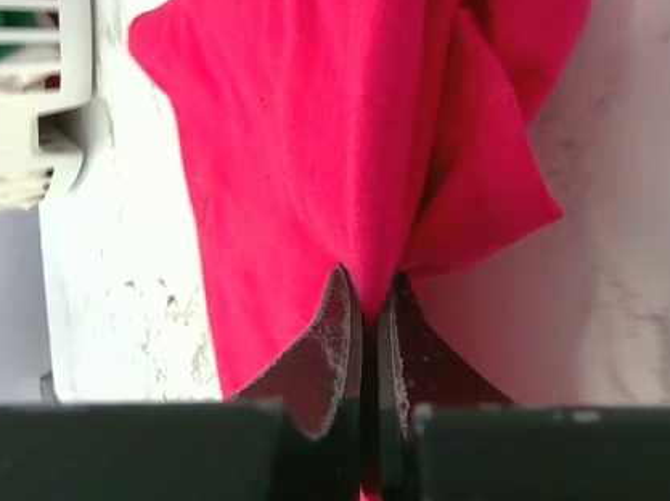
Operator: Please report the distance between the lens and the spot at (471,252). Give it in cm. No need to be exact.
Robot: About 14 centimeters.
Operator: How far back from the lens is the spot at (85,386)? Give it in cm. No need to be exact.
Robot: About 65 centimeters.
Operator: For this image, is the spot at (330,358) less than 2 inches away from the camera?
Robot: No.
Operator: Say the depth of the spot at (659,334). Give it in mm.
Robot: About 153 millimeters.
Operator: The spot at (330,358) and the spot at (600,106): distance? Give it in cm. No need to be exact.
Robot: About 10 centimeters.
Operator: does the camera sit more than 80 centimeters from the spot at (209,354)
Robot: No.
